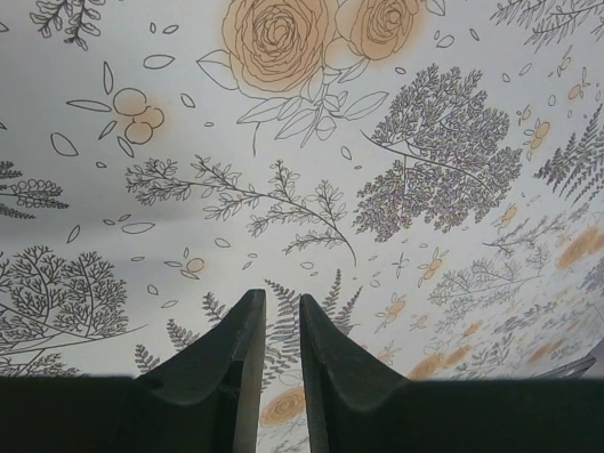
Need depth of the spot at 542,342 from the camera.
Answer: 21.2 in
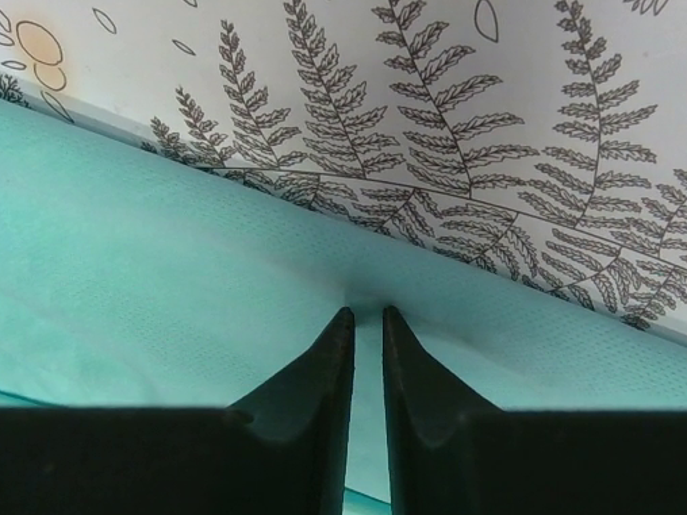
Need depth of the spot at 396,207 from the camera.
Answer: 5.0 in
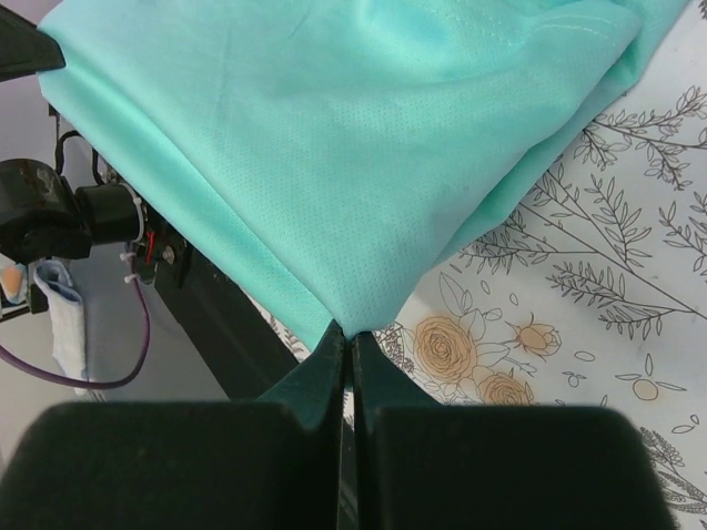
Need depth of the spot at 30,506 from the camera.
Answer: 1.2 in
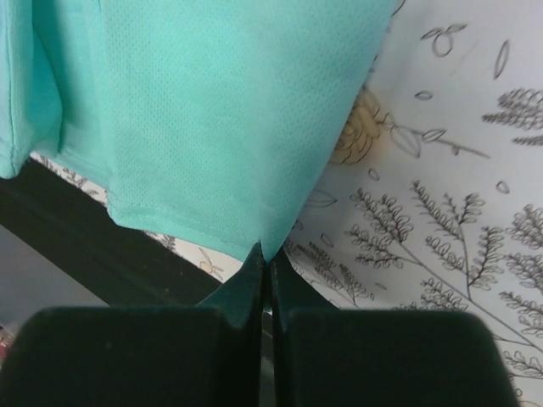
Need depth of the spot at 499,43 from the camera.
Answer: 3.2 in
